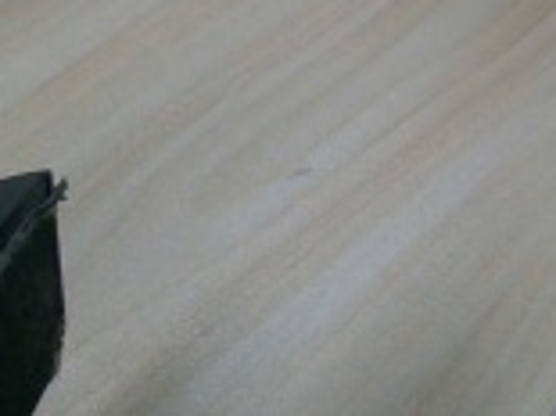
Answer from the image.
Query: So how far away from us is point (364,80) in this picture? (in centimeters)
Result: 15.4
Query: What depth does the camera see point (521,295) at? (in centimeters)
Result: 13.1
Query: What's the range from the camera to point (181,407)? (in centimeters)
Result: 12.1
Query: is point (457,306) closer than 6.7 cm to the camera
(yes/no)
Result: no
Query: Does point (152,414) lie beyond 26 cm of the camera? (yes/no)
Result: no
